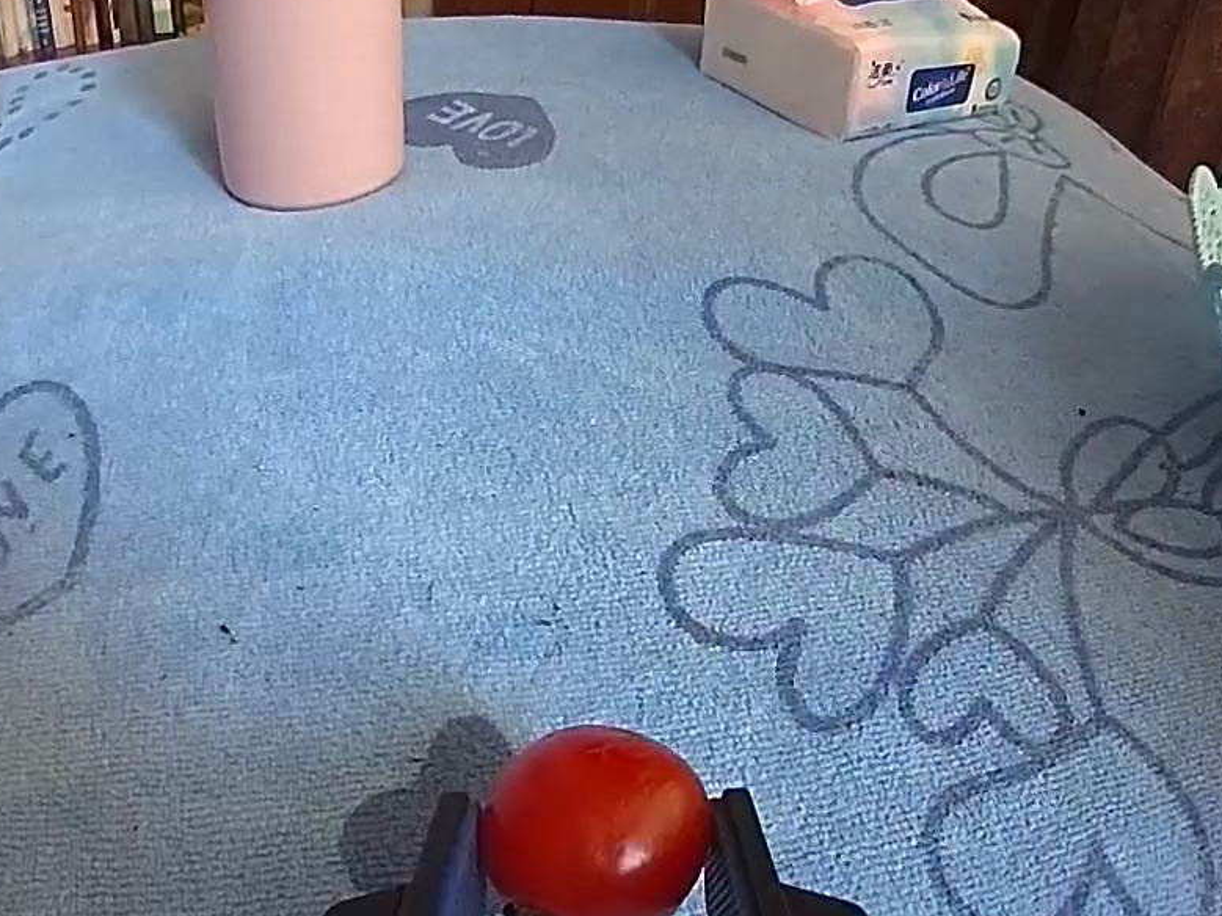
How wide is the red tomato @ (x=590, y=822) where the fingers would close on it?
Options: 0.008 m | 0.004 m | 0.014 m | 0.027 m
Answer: 0.027 m
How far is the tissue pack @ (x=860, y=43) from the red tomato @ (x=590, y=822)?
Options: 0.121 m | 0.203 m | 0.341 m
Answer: 0.341 m
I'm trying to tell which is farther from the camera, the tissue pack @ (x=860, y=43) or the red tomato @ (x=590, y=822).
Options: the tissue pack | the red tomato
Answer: the tissue pack
